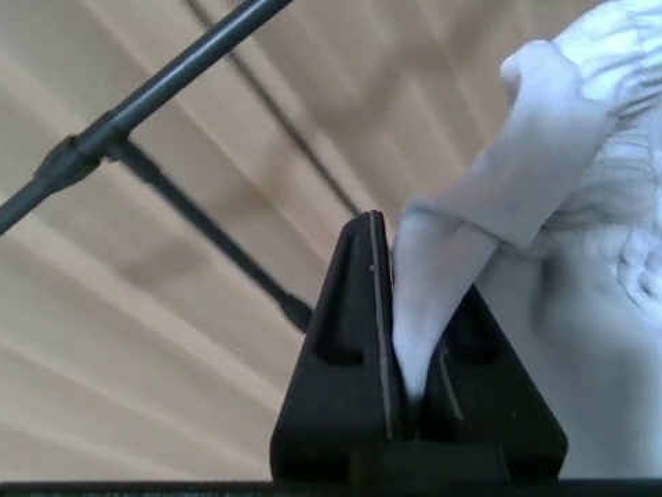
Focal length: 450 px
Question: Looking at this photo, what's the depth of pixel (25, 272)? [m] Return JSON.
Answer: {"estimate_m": 0.742}

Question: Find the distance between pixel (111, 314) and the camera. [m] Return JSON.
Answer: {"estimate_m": 0.815}

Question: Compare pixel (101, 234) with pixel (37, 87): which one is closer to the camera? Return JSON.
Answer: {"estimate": "pixel (37, 87)"}

